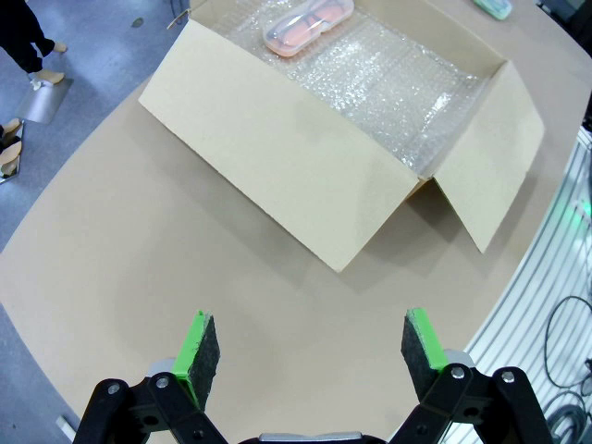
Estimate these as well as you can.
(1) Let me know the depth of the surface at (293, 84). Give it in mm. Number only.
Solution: 333
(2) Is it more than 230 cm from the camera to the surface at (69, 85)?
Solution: nope
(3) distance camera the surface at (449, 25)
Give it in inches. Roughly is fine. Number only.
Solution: 15
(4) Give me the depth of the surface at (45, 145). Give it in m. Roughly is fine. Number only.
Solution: 1.42
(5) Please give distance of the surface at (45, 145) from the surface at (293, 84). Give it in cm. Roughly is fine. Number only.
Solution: 175
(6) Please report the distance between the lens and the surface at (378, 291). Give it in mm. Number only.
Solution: 395
